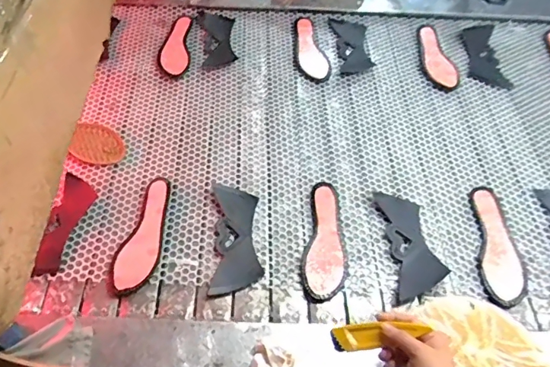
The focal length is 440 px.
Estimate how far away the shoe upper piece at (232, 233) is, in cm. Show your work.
Opposite edges: (232, 187), (228, 294)
True size ≈ 20.3 cm
Apparent size = sqrt((232 - 228)^2 + (294 - 187)^2) = 107 px
Depth = focal length * true size / apparent size = 440 * 20.3 / 107 = 83.5 cm
